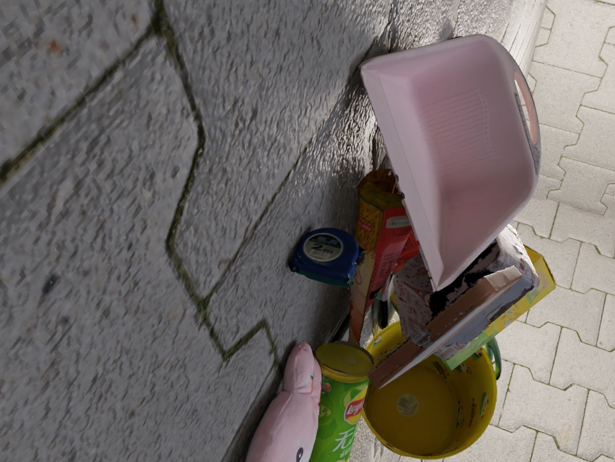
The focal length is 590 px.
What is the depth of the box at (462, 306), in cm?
71.5
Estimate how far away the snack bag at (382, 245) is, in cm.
69.7
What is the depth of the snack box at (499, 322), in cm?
91.0
